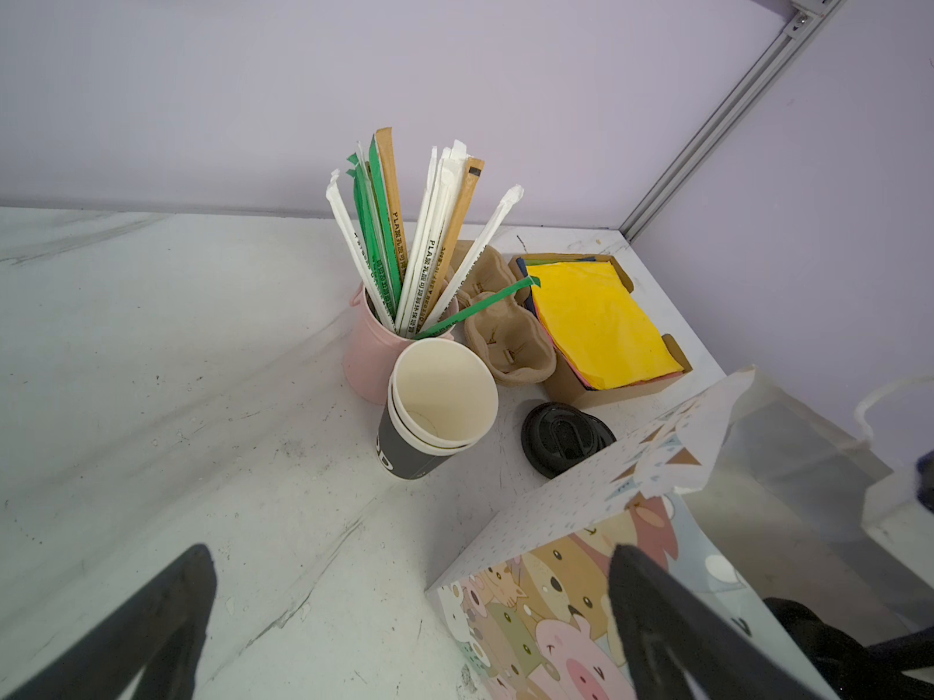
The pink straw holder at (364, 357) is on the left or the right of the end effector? left
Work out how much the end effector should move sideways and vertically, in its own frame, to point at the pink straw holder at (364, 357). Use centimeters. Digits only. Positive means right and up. (-5, -10)
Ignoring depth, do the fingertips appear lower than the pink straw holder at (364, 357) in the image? yes
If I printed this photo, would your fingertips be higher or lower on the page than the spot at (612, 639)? higher
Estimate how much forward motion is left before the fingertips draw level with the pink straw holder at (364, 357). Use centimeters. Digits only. 28
